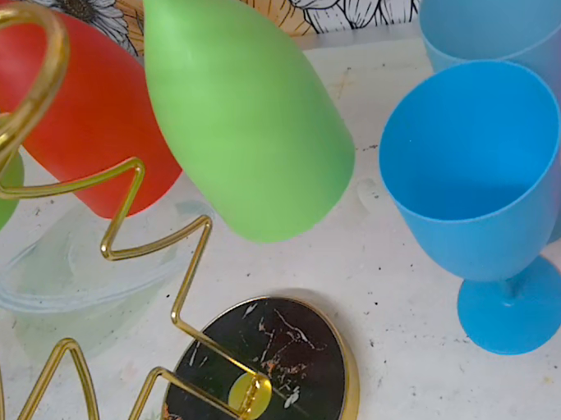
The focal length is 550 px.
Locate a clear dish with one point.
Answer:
(82, 287)

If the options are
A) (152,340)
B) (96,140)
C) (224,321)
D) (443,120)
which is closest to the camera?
(443,120)

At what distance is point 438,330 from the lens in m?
0.38

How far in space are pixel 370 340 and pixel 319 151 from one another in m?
0.17

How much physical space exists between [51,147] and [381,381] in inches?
9.50

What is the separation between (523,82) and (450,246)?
0.08 m

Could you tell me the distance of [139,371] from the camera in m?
0.49

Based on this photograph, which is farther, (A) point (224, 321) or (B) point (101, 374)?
(B) point (101, 374)

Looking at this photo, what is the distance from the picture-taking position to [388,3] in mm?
592

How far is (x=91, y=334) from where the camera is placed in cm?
54.2

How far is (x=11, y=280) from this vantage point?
644 mm

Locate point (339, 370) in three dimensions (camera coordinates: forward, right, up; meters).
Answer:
(0.373, 0.042, -0.106)

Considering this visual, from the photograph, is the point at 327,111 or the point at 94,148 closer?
the point at 327,111

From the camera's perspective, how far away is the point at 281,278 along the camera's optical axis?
0.47 m

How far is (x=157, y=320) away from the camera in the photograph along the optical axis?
51.1 centimetres

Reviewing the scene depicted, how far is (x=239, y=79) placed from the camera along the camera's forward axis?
0.25 meters

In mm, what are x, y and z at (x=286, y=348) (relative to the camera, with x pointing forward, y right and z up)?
(404, 6, -98)

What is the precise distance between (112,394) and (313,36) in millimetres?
411
